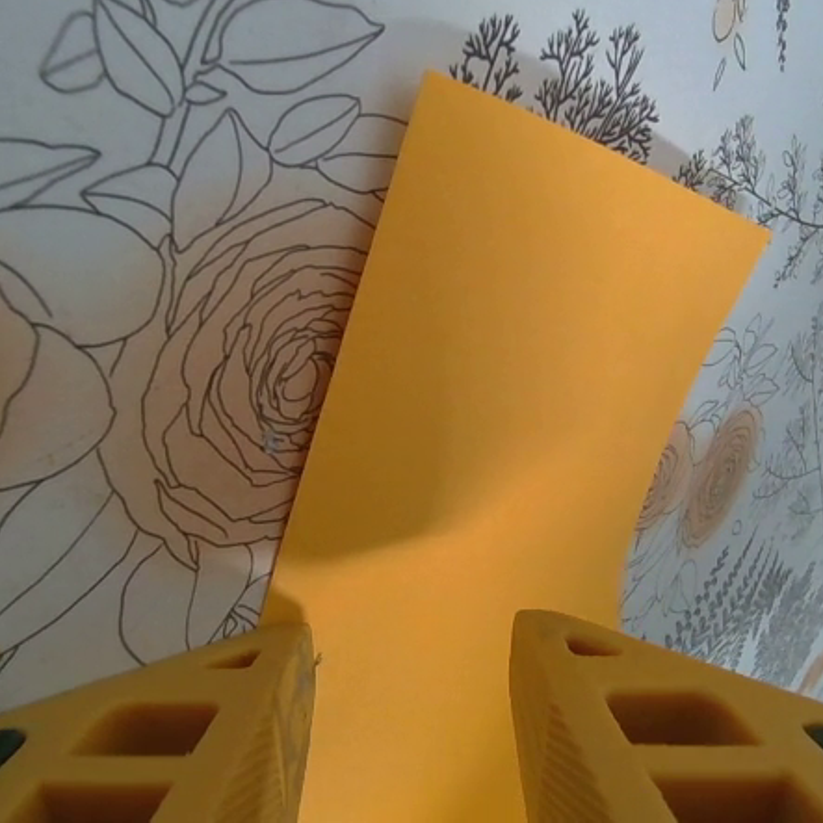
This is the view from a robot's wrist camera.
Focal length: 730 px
The thin orange paper sheet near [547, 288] appears at a camera distance of 9.6 cm.
To face the thin orange paper sheet head-on, the hand should translate 1.8 cm right and 4.1 cm up.
